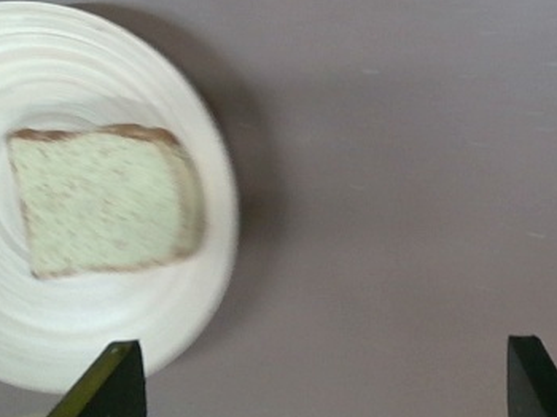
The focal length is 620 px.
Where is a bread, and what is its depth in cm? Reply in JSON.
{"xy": [110, 194], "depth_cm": 45.2}
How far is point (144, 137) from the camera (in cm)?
43.9
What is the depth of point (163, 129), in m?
0.448
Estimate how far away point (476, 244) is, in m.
0.465
